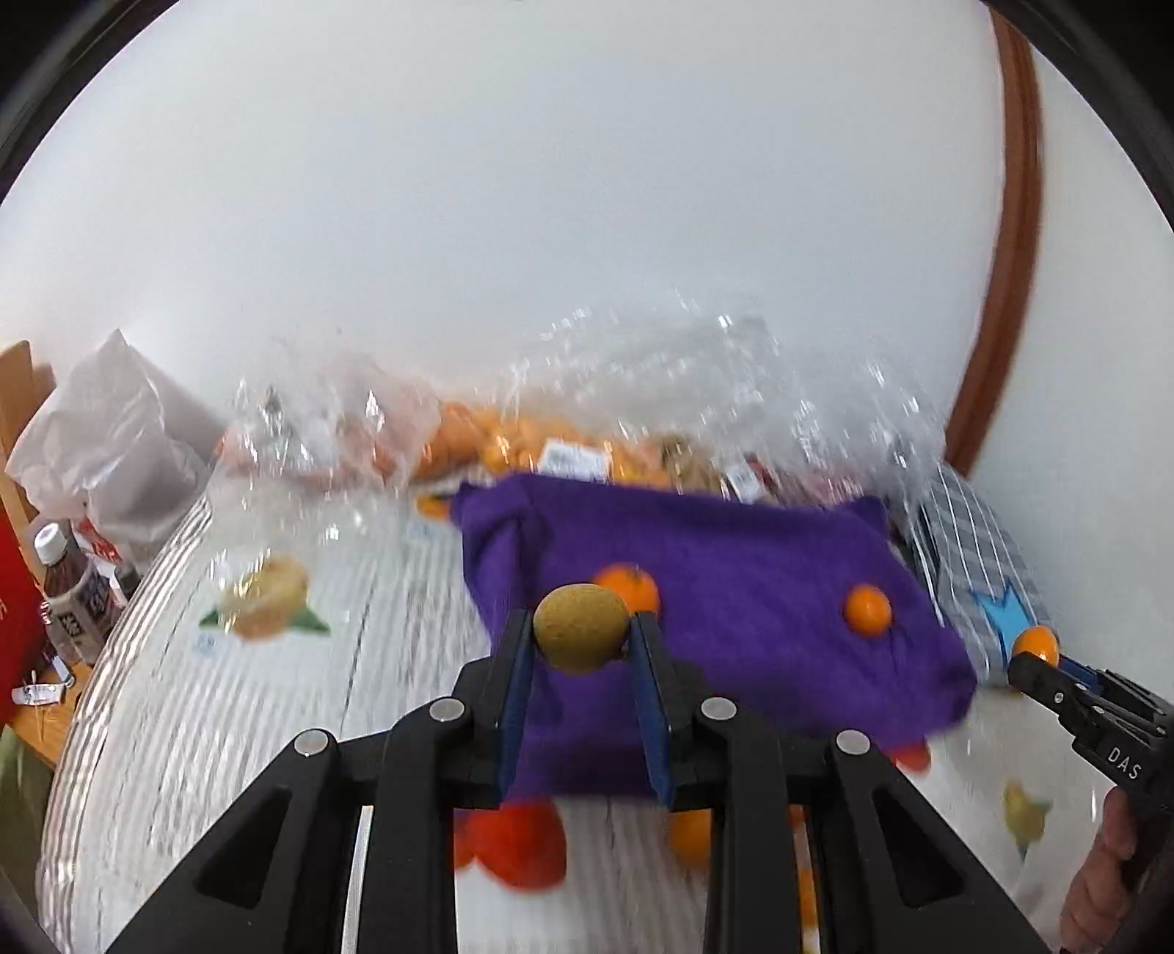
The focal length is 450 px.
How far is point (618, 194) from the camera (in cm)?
35.7
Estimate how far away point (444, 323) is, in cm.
40.1
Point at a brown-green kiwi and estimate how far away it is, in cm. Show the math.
Position in the image: (581, 627)
Edge pixels: (566, 673), (592, 584)
Size in the image = sqrt((592 - 566)^2 + (673 - 584)^2) = 93 px
Physical size ≈ 2.5 cm
Depth = focal length * physical size / size in the image = 450 * 2.5 / 93 = 12.1 cm
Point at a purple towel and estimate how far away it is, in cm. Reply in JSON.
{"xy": [733, 572], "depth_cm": 32.9}
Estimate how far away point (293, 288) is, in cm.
34.8
